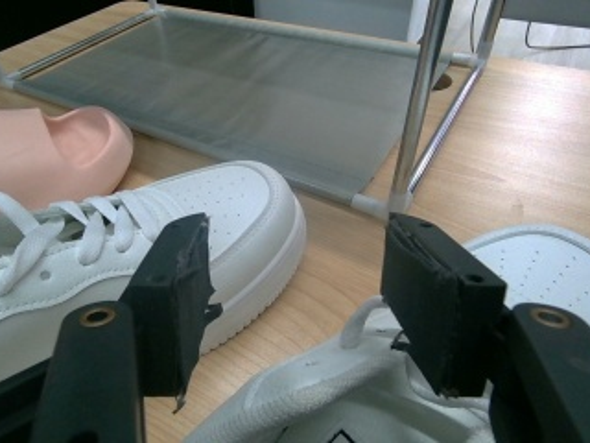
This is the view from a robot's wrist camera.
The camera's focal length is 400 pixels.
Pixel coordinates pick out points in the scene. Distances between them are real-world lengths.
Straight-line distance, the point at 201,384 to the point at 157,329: 15.2 centimeters.
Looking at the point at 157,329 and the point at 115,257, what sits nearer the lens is the point at 157,329.
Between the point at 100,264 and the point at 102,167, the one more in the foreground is the point at 100,264.
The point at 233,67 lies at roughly 45.4 centimeters from the camera.
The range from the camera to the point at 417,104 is 21.7 centimeters.
